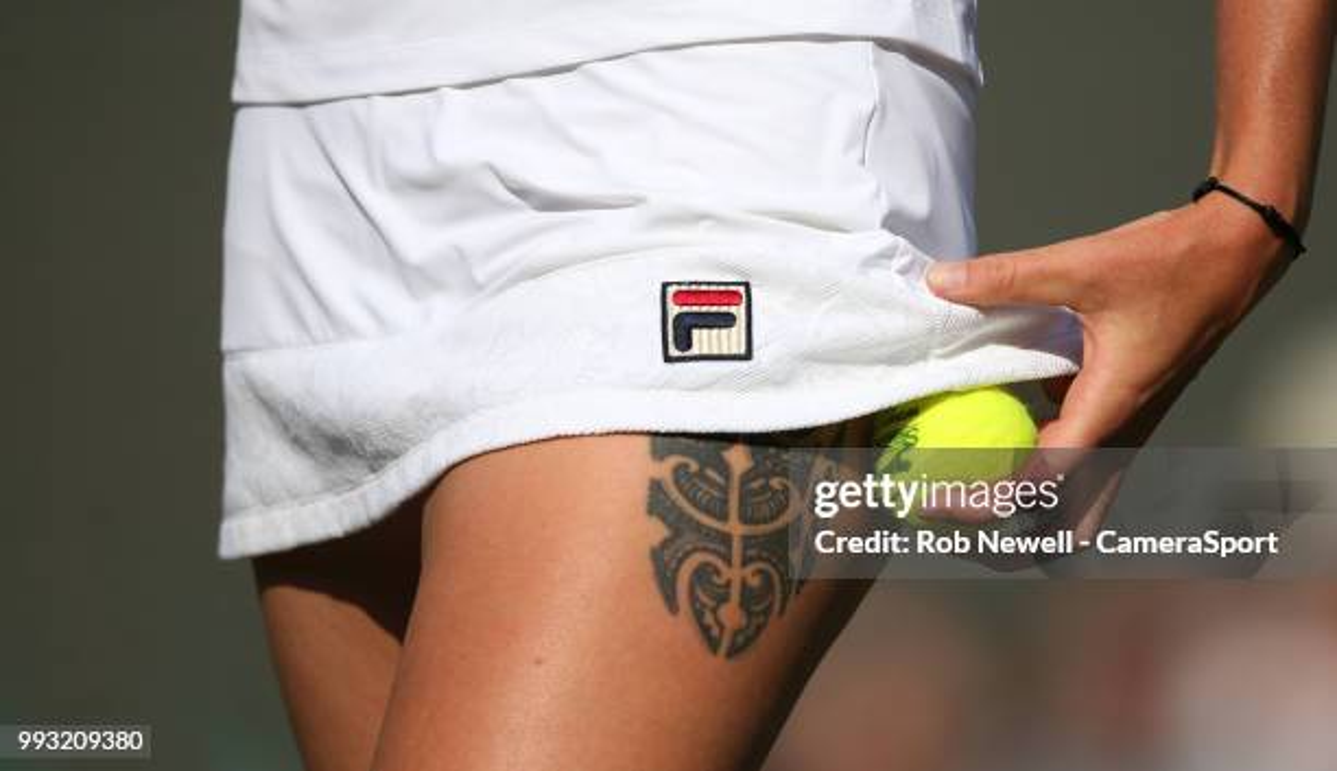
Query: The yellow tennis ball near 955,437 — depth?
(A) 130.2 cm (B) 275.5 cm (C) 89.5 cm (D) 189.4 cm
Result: A
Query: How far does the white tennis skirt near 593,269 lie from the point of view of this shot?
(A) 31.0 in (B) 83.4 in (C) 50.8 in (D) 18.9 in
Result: C
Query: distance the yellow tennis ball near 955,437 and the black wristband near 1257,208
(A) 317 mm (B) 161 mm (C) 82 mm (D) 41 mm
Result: B
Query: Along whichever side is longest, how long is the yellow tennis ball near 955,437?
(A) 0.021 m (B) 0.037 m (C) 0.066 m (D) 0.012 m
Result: C
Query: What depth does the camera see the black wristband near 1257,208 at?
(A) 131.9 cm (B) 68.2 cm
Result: A
